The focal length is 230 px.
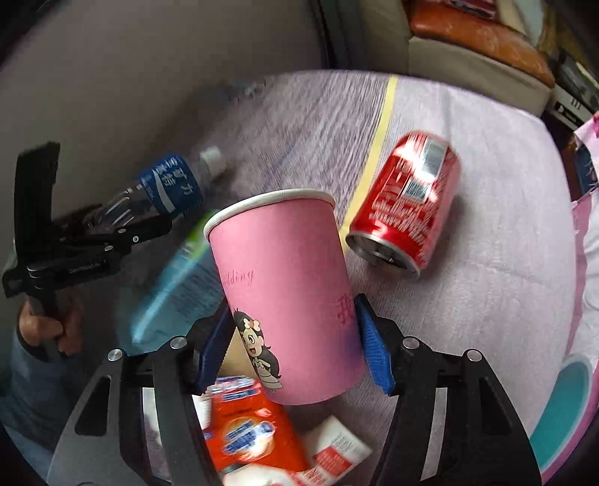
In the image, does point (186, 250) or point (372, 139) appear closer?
point (186, 250)

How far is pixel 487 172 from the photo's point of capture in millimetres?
155

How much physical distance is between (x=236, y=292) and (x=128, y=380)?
59 millimetres

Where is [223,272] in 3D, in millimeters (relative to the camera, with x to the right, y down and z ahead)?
(-31, 13, 97)

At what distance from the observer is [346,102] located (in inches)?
9.16

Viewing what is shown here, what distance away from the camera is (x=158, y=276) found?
0.232m

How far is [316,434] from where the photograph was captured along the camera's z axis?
10.9 centimetres

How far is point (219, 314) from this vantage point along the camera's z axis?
0.097 metres

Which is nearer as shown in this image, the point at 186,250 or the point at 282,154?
the point at 186,250

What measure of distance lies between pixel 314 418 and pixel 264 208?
0.160m

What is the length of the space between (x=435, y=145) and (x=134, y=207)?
241 millimetres

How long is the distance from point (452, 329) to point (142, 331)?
0.699 feet

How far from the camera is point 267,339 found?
8.6cm

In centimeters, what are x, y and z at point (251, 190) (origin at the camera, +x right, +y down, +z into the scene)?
(-4.4, -5.2, 22.5)

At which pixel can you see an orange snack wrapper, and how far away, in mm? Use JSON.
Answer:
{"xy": [247, 430], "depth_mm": 99}

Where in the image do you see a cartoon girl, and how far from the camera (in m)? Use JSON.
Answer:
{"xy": [267, 363], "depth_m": 0.087}

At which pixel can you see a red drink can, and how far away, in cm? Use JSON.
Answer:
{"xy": [404, 202], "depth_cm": 12.2}

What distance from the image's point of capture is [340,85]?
0.244 m

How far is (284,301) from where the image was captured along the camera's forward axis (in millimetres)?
85

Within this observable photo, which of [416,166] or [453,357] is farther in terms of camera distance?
[416,166]
